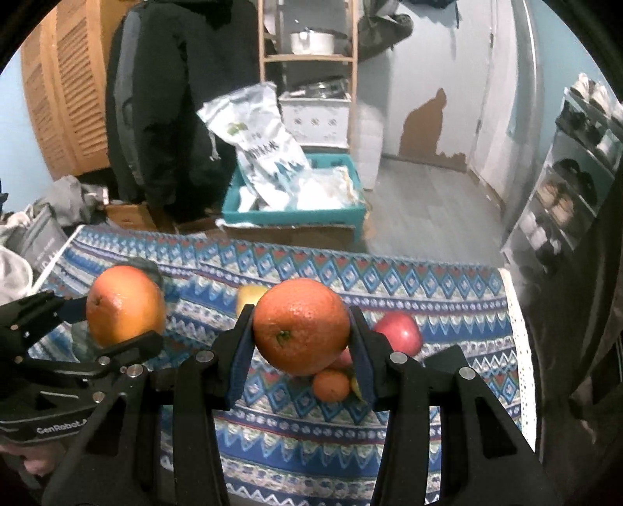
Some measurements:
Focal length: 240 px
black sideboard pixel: No black sideboard in view.
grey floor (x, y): (424,210)
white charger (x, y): No white charger in this image.
